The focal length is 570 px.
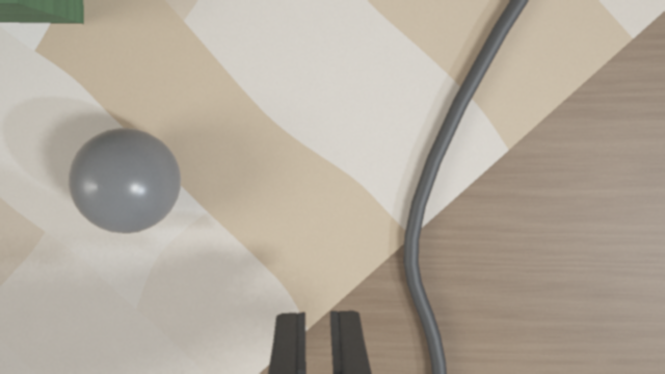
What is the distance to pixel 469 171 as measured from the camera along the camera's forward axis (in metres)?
0.206

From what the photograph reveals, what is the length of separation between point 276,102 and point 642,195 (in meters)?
0.135

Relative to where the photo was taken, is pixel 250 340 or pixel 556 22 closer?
pixel 556 22

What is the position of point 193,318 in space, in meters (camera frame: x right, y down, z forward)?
(-0.054, 0.051, 0.223)

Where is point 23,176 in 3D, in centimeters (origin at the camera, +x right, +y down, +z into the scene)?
(-12.1, -0.4, 22.2)

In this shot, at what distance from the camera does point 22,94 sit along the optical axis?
21.8 centimetres

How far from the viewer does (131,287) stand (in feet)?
0.734

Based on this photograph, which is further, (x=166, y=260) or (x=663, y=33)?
(x=166, y=260)

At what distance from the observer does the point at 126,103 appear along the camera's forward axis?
0.706ft

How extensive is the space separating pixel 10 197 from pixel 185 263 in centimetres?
7.4

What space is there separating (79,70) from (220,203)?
7.3 centimetres

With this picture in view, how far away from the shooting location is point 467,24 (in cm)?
20.0

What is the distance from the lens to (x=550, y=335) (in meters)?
0.211

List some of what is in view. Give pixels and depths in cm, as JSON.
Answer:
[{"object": "ball", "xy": [124, 180], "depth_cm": 18.2}]

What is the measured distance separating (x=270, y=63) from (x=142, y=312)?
0.109 m

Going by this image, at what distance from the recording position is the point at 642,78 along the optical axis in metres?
0.197

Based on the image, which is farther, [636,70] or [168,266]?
[168,266]

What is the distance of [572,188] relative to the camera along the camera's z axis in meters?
0.204
